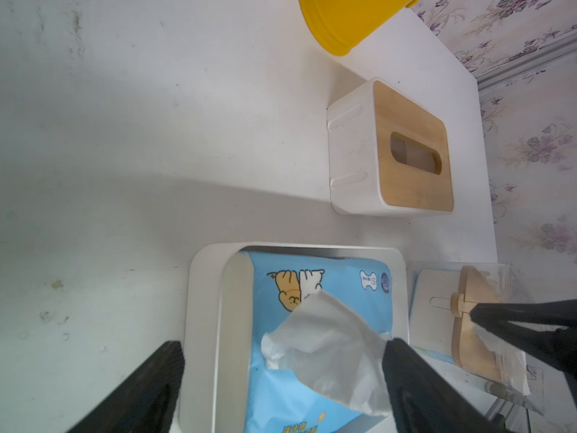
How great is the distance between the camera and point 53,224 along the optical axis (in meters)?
0.13

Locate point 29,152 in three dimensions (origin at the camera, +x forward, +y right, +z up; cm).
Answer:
(12.5, -13.6, 3.2)

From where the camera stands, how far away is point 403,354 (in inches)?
3.29

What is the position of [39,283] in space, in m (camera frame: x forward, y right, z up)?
(0.123, -0.128, -0.032)

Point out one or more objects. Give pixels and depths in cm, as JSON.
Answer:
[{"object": "white box", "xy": [349, 150], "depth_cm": 24.1}, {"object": "slotted wooden lid", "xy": [400, 109], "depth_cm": 25.5}]

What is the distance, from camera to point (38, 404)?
12.0cm

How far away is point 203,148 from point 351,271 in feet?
0.45

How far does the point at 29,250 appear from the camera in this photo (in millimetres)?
122

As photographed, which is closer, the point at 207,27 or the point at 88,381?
the point at 88,381

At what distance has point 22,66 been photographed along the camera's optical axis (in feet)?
0.41

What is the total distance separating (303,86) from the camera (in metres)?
0.25

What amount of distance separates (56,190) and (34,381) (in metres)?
0.09

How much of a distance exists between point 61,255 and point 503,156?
0.94 meters

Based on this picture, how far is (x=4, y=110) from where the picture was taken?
12.1 centimetres

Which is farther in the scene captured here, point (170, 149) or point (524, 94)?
point (524, 94)

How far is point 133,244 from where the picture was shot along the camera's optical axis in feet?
0.49

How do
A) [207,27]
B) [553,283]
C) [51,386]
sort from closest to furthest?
[51,386] → [207,27] → [553,283]

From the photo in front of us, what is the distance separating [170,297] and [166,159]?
0.09 metres
